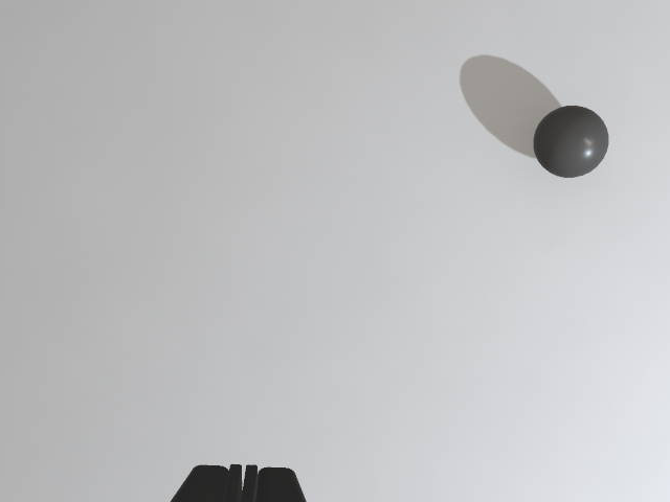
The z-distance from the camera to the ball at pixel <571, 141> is 317 millimetres.
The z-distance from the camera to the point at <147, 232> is 349 millimetres.
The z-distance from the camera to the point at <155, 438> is 352 millimetres.
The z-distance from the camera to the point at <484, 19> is 347 millimetres.
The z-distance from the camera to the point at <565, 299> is 351 millimetres.
